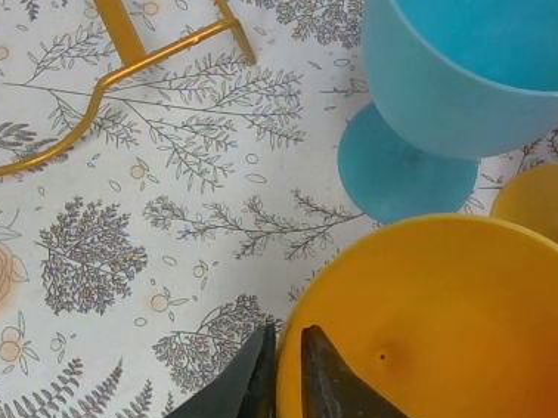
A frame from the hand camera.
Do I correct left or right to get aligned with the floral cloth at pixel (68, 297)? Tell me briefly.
Should be left.
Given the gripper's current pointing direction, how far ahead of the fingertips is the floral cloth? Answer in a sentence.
The floral cloth is 3.9 inches ahead.
